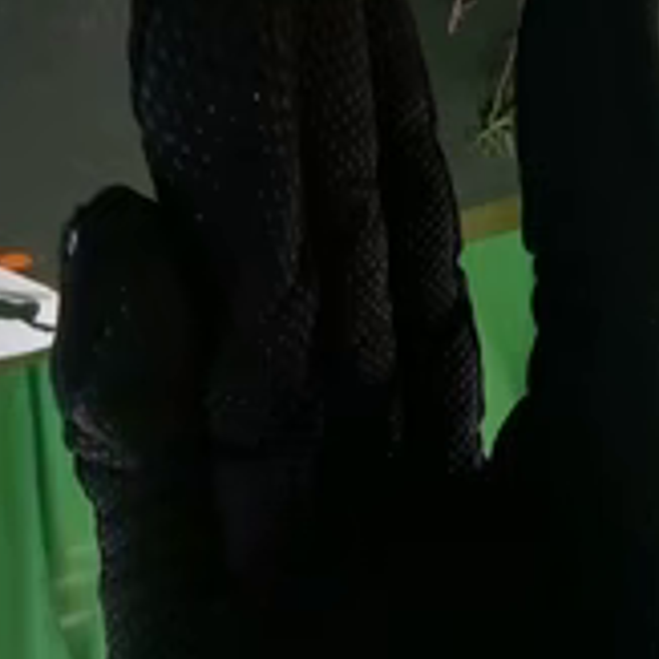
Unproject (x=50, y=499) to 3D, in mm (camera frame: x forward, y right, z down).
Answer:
(1242, -756, 257)

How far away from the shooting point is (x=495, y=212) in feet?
1.42

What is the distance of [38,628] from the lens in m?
1.22

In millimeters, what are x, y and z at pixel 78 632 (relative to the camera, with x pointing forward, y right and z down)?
(1238, -670, 455)

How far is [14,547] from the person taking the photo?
1224mm

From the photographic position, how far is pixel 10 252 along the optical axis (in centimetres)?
22.5

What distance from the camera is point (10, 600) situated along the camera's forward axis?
3.992 feet

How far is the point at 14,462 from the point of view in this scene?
123.6 centimetres

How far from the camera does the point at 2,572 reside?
1.22 m

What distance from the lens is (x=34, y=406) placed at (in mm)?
1252

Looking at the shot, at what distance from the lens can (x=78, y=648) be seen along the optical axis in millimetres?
1236
